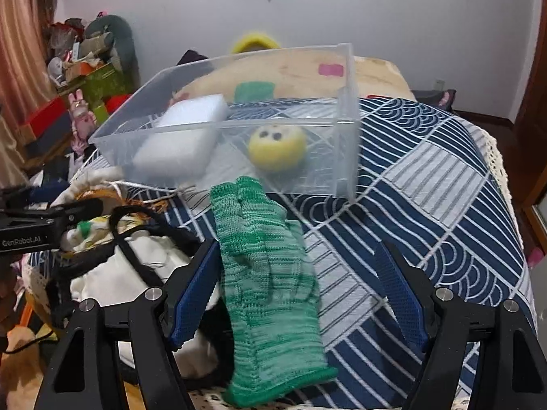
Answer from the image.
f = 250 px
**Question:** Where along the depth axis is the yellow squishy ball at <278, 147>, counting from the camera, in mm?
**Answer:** 165 mm

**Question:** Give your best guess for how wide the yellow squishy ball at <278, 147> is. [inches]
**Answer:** 1.6 in

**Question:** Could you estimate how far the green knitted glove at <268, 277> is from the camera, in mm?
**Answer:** 110 mm

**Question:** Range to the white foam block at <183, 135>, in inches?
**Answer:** 6.6 in

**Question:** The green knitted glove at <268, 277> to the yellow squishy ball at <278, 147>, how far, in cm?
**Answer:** 8.7 cm

